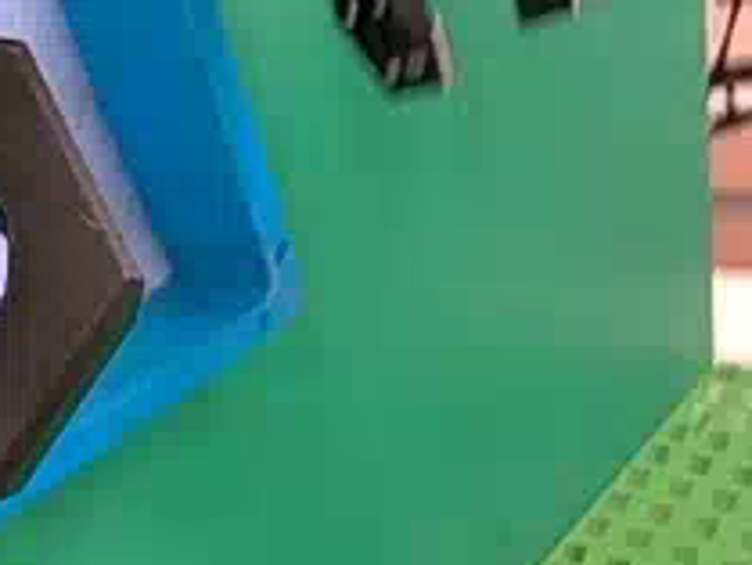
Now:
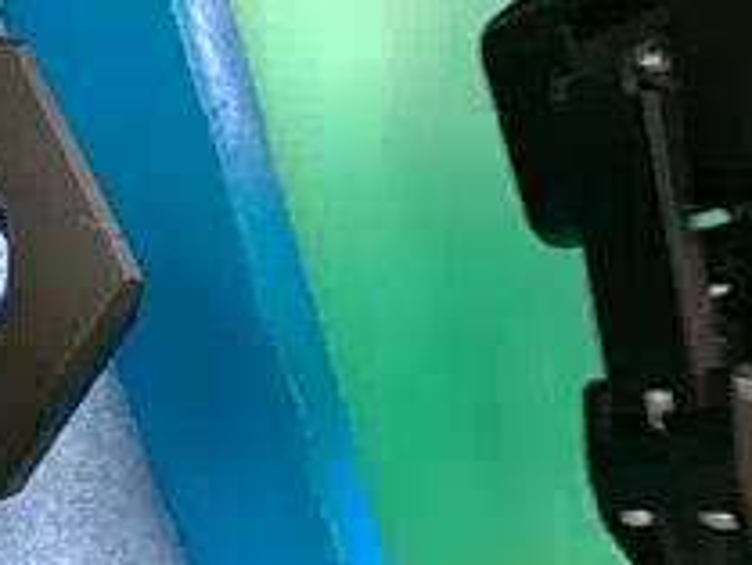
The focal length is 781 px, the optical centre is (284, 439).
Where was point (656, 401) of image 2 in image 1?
out of view
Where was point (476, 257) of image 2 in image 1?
out of view
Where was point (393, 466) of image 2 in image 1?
[283, 116]
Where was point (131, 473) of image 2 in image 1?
[80, 95]
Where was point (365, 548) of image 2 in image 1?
[241, 124]
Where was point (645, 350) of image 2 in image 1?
out of view
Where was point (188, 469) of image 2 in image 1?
[121, 86]
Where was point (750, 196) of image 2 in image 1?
out of view
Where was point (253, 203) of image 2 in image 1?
out of view
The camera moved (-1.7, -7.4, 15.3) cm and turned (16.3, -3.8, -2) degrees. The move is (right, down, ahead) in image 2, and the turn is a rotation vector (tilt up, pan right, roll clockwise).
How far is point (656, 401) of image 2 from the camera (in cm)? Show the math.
Same point in image 1: out of view, so can't triangulate
Depth ≈ 12.9 cm
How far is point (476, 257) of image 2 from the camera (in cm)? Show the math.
Same point in image 1: out of view, so can't triangulate
Depth ≈ 43.4 cm
